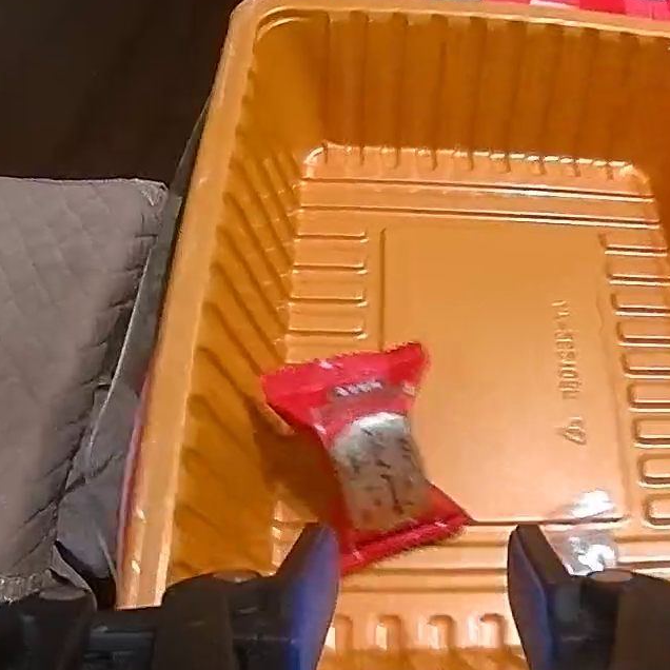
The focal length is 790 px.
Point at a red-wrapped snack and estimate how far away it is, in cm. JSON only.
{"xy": [353, 404], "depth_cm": 23.3}
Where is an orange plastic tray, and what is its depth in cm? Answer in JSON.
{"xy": [558, 199], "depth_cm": 34.1}
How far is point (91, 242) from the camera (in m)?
0.711
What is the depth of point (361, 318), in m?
0.301
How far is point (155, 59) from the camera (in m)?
1.467
